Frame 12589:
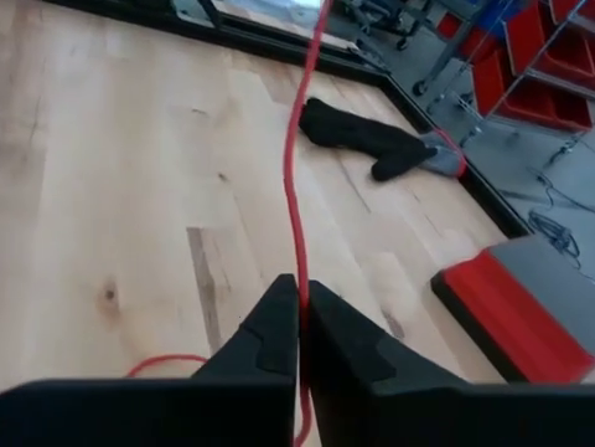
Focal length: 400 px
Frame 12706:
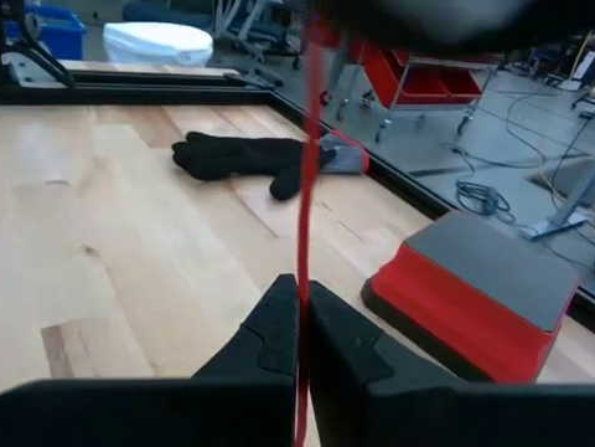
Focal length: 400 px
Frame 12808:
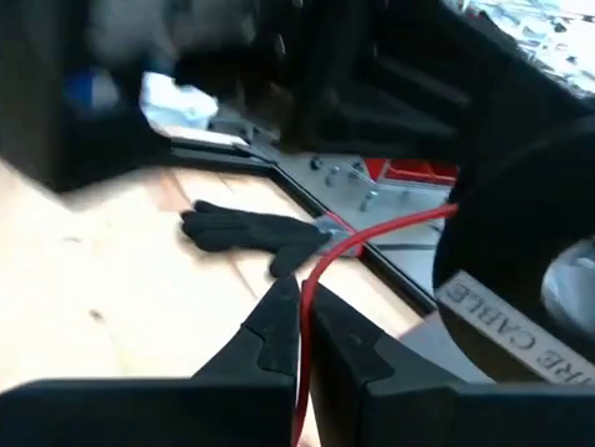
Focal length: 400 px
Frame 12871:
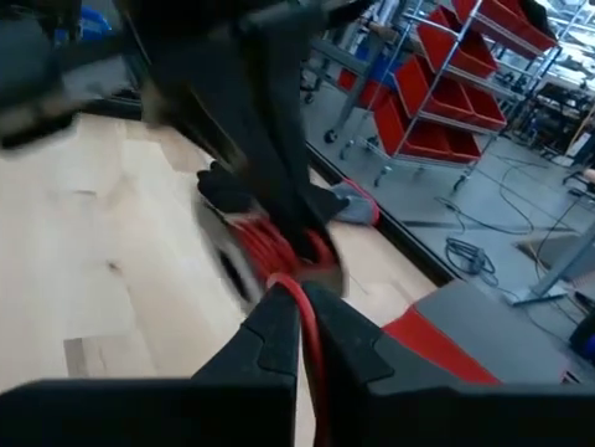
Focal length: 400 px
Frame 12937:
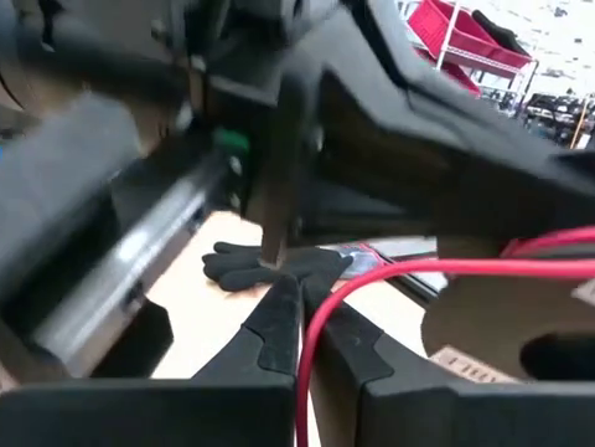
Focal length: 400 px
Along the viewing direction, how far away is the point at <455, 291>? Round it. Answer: about 10 cm
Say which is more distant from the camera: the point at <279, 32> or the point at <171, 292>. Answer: the point at <171, 292>
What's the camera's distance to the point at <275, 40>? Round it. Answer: about 9 cm
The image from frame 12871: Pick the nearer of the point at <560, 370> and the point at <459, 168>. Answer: the point at <560, 370>
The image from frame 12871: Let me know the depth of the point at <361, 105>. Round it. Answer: about 338 cm
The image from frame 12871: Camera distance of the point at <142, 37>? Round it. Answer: about 13 cm
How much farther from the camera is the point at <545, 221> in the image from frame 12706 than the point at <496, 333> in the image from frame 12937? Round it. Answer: 235 cm
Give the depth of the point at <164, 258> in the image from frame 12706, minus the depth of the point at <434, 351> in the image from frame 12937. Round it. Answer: 16 cm
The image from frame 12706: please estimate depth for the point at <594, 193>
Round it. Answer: about 259 cm
